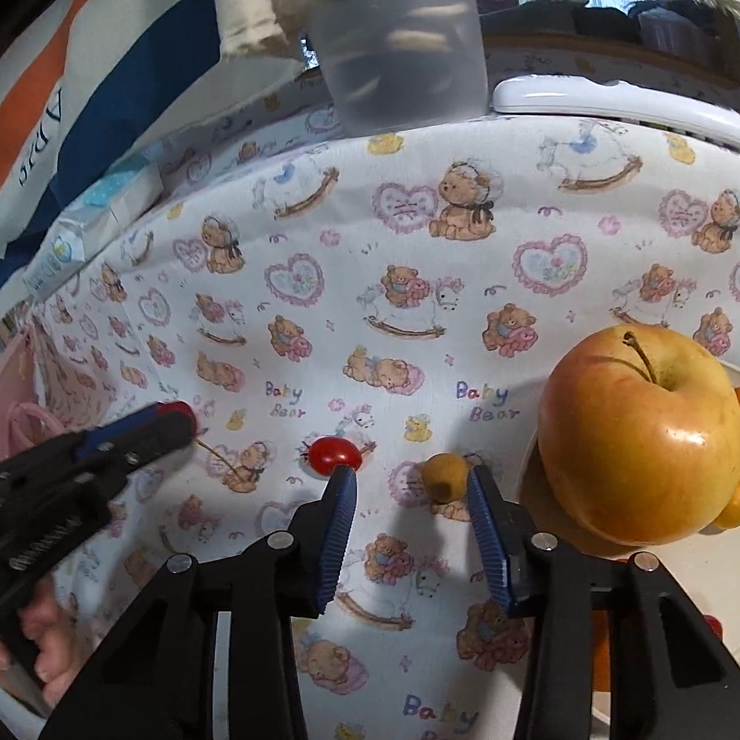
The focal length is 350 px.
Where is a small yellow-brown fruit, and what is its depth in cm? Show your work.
Location: (445, 477)
Endpoints: (445, 453), (445, 504)
Size in pixels = 504 − 453 = 51 px
Physical size ≈ 2.4 cm
Distance from the camera = focal length × physical size ÷ size in pixels = 350 × 2.4 ÷ 51 = 16.5 cm
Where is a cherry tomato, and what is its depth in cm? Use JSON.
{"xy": [335, 453], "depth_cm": 17.2}
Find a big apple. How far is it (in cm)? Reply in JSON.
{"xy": [638, 439], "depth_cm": 8.5}
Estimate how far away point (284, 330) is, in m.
0.20
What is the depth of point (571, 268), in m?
0.15
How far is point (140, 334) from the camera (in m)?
0.22
